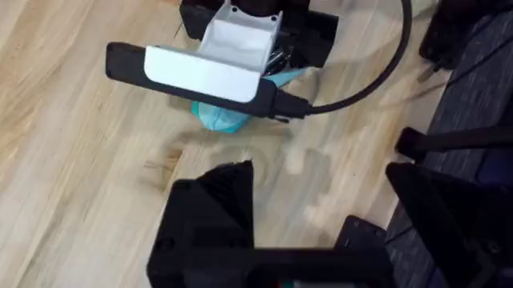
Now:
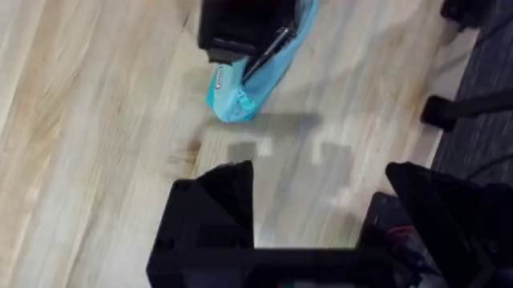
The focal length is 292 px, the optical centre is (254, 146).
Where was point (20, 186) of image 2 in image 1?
out of view
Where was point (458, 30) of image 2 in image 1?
[433, 69]
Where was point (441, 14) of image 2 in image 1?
[419, 53]
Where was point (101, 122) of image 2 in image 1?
[78, 118]
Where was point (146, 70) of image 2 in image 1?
hidden
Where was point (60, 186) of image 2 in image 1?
[24, 182]
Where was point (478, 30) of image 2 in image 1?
[450, 72]
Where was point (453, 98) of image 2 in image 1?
[425, 132]
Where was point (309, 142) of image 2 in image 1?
[289, 160]
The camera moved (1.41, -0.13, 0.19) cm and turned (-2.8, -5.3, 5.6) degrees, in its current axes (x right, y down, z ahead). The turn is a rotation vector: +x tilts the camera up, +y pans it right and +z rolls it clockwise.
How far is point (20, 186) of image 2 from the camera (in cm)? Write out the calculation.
Same point in image 1: out of view, so can't triangulate
Estimated depth ≈ 48.4 cm
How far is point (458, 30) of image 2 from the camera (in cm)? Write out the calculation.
Same point in image 1: (433, 69)
Lens distortion: small
Without the rotation = (433, 69) rotated by (2.8, 5.3, -5.6) degrees = (466, 28)
Parallax in x = 466 − 458 = 8 px, too small to triangulate
Estimated depth ≈ 46.4 cm
